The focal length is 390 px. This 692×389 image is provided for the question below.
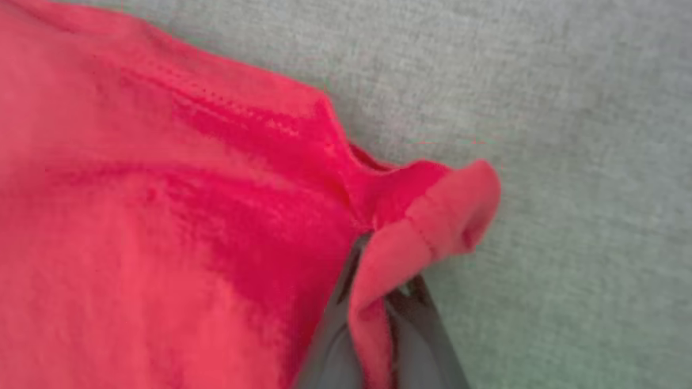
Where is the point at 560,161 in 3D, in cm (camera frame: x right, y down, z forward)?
(5.4, -0.8, 9.4)

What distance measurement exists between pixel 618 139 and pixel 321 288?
8.4 cm

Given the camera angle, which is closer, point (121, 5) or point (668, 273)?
point (668, 273)

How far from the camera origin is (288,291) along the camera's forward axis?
100 millimetres

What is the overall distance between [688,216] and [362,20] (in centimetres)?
9.8

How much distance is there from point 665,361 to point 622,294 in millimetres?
19

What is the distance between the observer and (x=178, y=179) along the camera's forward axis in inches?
4.37

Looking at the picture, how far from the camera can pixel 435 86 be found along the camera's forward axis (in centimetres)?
10.3

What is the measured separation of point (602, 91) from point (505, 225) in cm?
4.2

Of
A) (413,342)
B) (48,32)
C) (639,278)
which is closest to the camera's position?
(413,342)

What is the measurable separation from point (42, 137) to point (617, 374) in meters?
0.169

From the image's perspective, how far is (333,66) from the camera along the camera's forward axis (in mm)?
109

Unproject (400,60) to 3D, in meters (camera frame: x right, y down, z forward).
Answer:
(0.015, -0.036, 0.106)

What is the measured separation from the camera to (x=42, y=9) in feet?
0.422

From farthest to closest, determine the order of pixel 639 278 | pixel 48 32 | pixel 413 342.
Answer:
pixel 48 32 → pixel 639 278 → pixel 413 342

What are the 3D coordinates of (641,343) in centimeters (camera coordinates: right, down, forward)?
(7.2, 3.6, 8.6)

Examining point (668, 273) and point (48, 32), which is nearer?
point (668, 273)

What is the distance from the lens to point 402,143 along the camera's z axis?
102mm

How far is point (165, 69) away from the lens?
4.43 inches

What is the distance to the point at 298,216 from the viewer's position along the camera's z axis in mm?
103

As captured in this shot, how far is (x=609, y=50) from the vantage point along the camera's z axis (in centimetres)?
9.6

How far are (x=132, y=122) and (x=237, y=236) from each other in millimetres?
46
